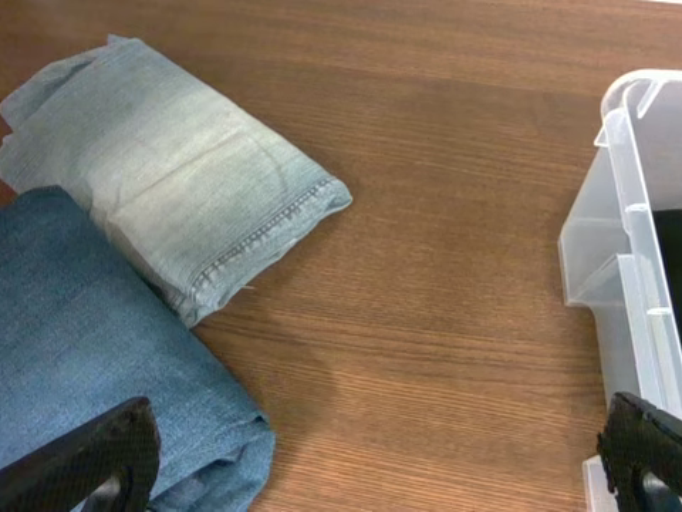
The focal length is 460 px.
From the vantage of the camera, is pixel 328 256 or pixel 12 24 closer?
pixel 328 256

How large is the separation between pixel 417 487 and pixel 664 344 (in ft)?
0.566

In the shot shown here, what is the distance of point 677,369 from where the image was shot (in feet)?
0.544

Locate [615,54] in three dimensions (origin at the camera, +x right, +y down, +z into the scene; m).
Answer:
(0.267, -0.196, 0.423)

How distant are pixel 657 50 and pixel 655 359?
15.44 inches

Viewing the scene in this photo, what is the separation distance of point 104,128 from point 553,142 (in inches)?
14.38

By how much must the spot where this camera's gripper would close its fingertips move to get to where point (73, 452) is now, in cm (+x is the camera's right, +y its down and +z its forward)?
(-4.9, -0.4, -2.0)

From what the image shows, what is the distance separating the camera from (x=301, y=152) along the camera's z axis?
37.2cm

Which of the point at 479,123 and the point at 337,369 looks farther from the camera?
the point at 479,123

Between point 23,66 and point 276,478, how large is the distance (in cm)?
46.3

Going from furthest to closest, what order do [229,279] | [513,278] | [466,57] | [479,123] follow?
[466,57] > [479,123] > [513,278] > [229,279]

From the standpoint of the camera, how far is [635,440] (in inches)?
3.13

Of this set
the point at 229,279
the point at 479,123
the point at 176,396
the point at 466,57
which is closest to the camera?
the point at 176,396

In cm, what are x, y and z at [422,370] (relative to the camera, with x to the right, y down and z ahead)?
(5.6, 7.8, 31.0)

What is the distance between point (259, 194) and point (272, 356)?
11.6cm

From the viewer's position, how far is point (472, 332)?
12.52 inches

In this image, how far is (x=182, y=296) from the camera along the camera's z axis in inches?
12.26

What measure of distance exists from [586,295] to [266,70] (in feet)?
1.142

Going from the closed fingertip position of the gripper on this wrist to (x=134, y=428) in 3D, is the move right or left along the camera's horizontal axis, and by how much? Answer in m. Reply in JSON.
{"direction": "left", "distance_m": 0.047}

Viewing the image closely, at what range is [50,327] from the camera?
0.939 ft

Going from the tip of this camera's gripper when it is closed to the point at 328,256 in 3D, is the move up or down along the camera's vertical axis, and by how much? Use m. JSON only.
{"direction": "up", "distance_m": 0.033}

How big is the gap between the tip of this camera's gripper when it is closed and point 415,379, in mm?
223

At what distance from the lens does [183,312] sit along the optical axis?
317 mm

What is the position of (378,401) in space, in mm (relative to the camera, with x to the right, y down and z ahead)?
(25, 96, 304)

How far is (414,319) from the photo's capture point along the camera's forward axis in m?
0.327

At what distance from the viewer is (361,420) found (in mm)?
300

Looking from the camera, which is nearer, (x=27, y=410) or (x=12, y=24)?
(x=27, y=410)
